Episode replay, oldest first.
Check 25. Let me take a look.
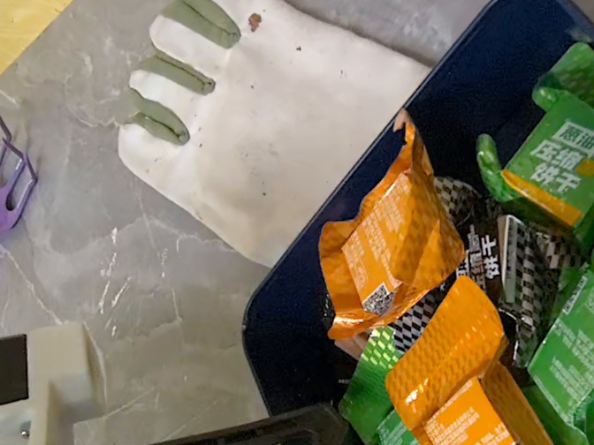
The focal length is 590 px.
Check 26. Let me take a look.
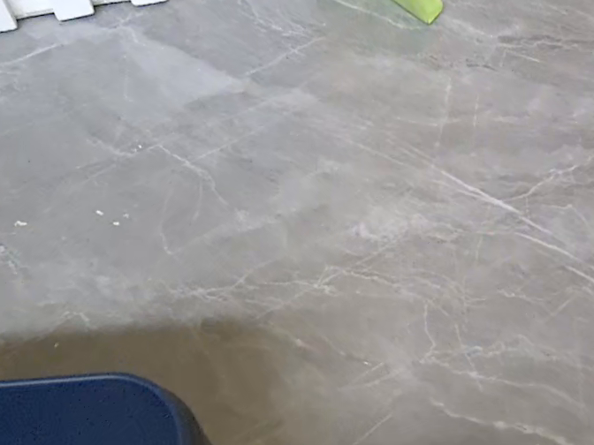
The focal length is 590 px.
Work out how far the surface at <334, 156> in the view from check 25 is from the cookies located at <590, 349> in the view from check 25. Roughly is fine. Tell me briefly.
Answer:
Estimated: 19 cm.
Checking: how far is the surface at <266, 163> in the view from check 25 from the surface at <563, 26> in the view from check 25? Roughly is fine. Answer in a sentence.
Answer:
I get 19 cm.
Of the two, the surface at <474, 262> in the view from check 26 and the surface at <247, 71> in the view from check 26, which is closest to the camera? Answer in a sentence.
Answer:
The surface at <474, 262> in the view from check 26 is in front.
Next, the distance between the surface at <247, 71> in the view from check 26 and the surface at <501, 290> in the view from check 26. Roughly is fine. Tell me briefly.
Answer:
Estimated: 17 cm.
